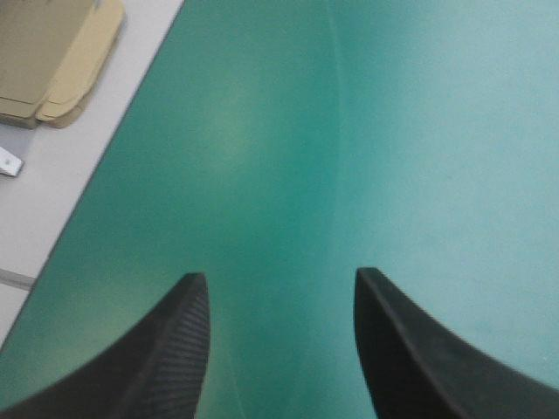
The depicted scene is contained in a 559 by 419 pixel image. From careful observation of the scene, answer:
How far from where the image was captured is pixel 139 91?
0.38m

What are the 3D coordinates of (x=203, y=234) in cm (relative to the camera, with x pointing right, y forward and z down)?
(-5.4, 32.1, 3.5)

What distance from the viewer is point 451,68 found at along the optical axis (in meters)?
0.36

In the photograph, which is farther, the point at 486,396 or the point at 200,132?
the point at 200,132

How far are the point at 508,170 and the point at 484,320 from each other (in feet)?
0.37

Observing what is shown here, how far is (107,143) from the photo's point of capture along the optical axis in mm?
360

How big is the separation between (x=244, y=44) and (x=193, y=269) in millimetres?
205

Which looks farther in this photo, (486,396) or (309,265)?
(309,265)

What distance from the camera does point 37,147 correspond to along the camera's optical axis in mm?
365

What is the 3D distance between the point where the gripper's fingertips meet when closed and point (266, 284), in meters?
0.19

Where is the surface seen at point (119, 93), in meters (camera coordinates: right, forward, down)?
(-0.137, 0.379, -0.082)

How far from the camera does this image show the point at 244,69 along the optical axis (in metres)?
0.38

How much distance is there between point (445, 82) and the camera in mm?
353

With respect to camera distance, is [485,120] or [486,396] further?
[485,120]

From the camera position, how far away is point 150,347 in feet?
0.26

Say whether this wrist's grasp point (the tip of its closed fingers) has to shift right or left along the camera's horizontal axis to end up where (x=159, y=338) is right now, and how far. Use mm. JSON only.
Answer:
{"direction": "left", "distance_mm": 24}

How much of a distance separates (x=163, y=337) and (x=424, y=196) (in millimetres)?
268

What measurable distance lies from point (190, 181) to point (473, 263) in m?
0.21

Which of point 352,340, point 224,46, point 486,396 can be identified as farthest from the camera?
point 224,46

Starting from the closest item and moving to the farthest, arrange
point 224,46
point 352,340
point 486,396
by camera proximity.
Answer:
1. point 486,396
2. point 352,340
3. point 224,46

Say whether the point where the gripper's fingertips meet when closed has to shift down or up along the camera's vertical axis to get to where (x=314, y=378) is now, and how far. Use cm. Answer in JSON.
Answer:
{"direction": "down", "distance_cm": 9.0}

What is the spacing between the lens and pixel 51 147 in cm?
36.3

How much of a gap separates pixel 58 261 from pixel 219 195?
0.419ft

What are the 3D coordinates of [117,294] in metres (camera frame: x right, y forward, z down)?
(-0.113, 0.309, 0.076)

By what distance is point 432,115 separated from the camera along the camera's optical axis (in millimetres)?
343

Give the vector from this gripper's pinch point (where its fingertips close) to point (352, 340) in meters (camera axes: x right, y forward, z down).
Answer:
(0.048, 0.164, 0.069)

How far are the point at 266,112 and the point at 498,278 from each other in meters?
0.21
